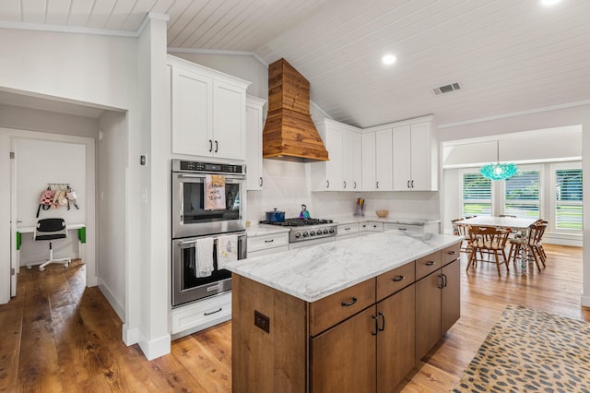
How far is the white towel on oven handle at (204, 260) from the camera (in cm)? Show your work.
Opposite edges: (204, 238), (204, 277)
True size ≈ 37.7 cm
Size in pixels = 277 - 238 = 39 px
Focal length ≈ 290 px
Distance = focal length × true size / size in pixels = 290 × 37.7 / 39 = 280.3 cm
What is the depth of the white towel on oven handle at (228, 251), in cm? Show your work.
Opposite edges: (225, 234), (225, 268)
True size ≈ 34.7 cm
Size in pixels = 268 - 234 = 34 px
Distance = focal length × true size / size in pixels = 290 × 34.7 / 34 = 296.0 cm
